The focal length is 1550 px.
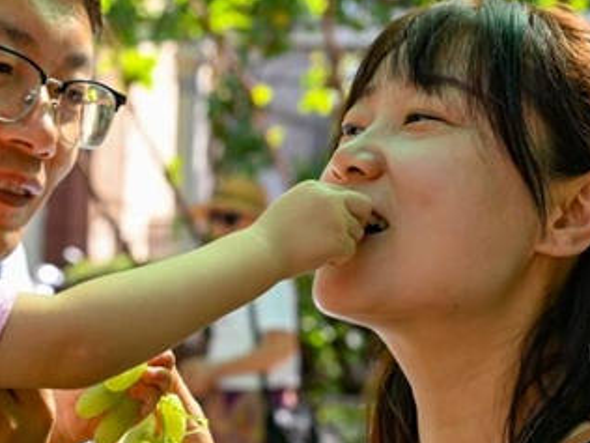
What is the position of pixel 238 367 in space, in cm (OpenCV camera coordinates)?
(-24, 61, 647)

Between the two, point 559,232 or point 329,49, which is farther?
point 329,49

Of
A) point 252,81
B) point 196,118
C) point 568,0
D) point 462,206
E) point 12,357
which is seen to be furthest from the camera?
point 196,118

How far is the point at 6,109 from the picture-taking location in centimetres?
208

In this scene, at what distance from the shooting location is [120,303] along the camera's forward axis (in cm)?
145

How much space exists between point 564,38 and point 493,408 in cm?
43

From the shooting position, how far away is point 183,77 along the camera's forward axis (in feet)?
37.4

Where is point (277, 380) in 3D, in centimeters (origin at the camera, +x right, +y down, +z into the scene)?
(-8, 69, 673)

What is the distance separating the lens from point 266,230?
157 cm

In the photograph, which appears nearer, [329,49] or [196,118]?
[329,49]

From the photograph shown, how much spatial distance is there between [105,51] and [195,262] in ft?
25.2

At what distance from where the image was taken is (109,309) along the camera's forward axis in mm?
1447

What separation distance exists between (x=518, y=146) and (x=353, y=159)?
0.60 ft

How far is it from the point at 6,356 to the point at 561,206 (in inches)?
26.8

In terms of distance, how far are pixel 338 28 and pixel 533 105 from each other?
29.2 feet

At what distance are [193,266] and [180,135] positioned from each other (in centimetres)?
1162

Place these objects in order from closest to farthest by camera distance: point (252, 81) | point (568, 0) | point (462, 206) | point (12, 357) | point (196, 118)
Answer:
point (12, 357)
point (462, 206)
point (568, 0)
point (252, 81)
point (196, 118)

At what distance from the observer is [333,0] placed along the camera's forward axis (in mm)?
8288

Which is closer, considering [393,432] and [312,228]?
[312,228]

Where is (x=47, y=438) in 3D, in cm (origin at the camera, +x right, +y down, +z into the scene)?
(-26, 23, 159)

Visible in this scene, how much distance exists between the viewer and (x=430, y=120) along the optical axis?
1768 mm

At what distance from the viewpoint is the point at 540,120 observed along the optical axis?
1.76 meters

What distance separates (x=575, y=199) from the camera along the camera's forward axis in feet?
5.87
